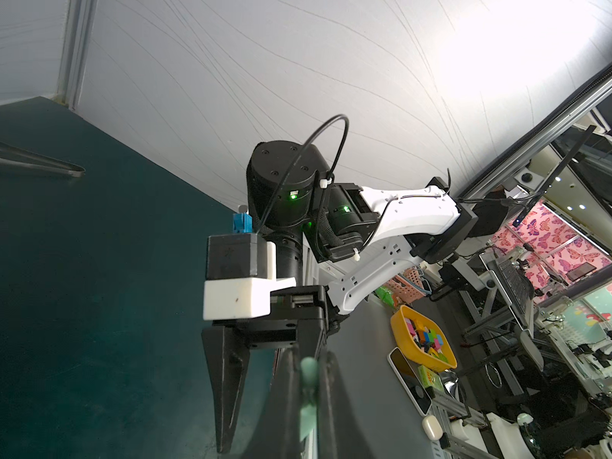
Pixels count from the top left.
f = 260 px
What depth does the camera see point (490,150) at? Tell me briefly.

Maybe 672 mm.

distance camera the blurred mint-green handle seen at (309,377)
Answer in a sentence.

The camera is 83 mm from the blurred mint-green handle seen at (309,377).

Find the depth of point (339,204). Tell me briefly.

About 266 mm.

